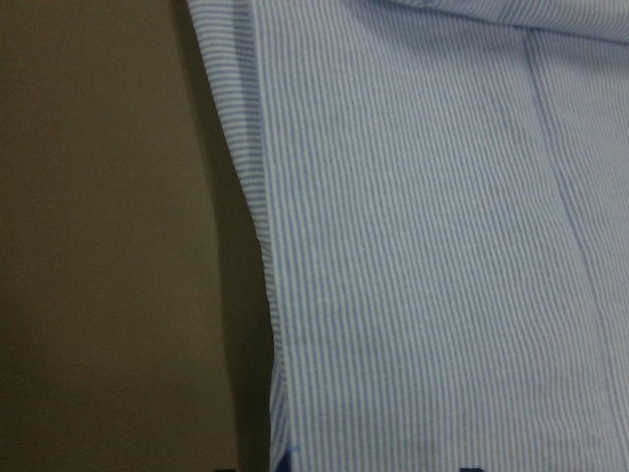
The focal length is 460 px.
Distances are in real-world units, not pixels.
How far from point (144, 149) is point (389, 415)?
12.6 centimetres

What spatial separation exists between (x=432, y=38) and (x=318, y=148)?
81 millimetres

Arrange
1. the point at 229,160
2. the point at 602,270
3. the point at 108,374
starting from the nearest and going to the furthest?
the point at 108,374
the point at 229,160
the point at 602,270

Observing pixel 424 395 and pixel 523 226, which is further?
pixel 523 226

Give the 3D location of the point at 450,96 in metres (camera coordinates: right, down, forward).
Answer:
(0.057, -0.060, 0.194)

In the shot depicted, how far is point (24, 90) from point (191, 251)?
0.08 meters

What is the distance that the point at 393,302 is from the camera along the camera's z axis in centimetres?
16.1

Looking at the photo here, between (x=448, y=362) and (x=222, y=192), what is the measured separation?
103 mm

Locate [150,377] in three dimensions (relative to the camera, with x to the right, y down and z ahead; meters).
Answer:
(-0.056, 0.047, 0.157)

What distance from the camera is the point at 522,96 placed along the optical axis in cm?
20.6

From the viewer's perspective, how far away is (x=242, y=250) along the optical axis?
17.0cm

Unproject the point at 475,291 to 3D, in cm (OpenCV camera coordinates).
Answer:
(6.1, 2.0, 17.3)

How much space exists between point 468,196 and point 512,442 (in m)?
0.09

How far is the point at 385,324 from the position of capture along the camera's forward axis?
0.519 feet

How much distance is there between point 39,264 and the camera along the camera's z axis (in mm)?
151

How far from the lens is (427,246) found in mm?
170

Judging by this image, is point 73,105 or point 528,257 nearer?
point 73,105

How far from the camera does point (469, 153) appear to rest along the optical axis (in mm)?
187

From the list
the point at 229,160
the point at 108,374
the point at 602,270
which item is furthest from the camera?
the point at 602,270

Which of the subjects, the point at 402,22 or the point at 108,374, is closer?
the point at 108,374

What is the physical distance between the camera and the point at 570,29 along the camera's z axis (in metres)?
0.21

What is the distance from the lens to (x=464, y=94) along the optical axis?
19.7 centimetres

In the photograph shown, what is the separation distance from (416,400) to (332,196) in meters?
0.08
